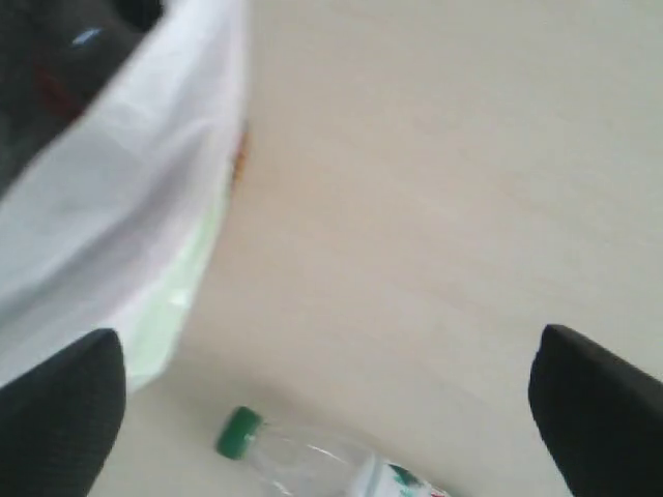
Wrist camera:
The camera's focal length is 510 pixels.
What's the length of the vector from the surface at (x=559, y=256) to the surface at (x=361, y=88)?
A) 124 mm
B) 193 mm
B
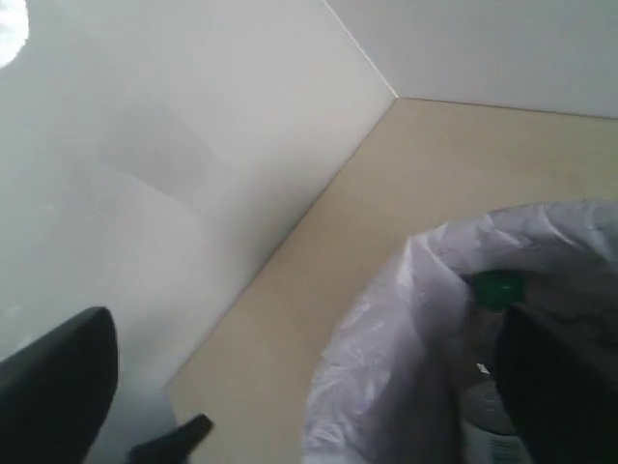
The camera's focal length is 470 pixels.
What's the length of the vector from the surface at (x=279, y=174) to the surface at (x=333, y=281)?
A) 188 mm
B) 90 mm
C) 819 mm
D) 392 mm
A
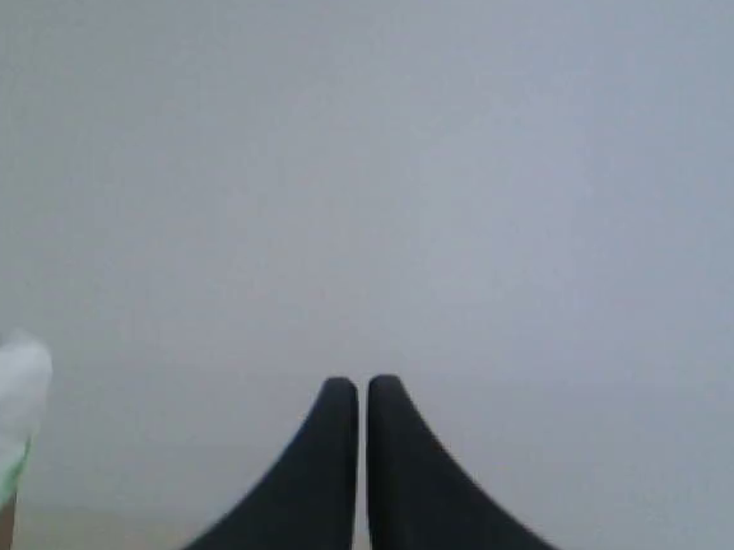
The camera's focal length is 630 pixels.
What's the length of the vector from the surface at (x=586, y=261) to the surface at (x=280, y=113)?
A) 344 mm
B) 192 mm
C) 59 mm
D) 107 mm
A
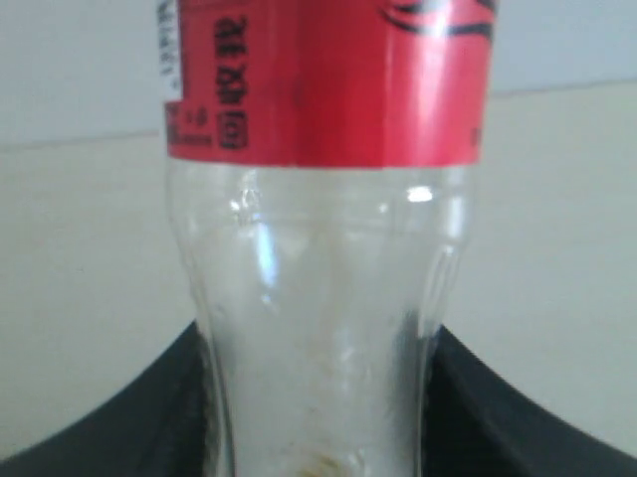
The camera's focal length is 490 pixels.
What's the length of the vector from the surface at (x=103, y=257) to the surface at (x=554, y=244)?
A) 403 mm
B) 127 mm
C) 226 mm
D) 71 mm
A
